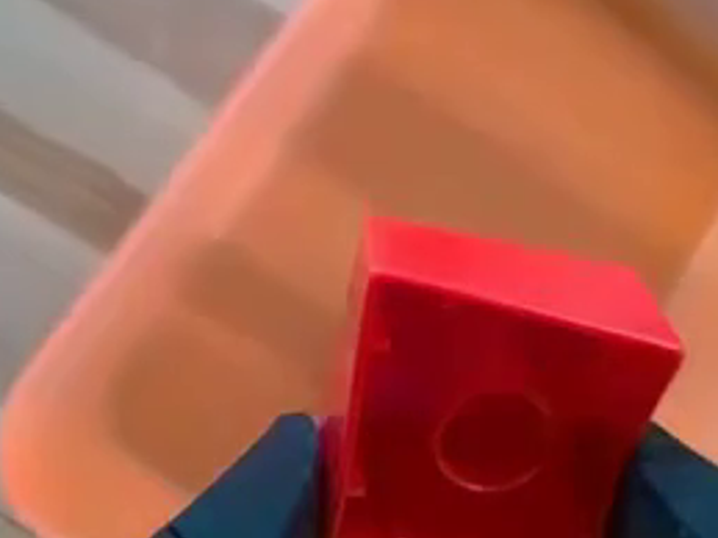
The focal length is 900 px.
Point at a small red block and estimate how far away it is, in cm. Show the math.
Location: (500, 420)
Edges: (344, 410), (625, 464)
Span in the image = √((625 - 344)² + (464 - 410)²) = 286 px
Actual span ≈ 2.8 cm
Distance from the camera = focal length × actual span / span in the image = 900 × 2.8 / 286 = 8.8 cm
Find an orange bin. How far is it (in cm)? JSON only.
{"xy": [677, 156], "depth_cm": 24.7}
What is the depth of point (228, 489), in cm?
8.3
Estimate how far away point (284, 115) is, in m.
0.226
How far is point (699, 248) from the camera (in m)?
0.247
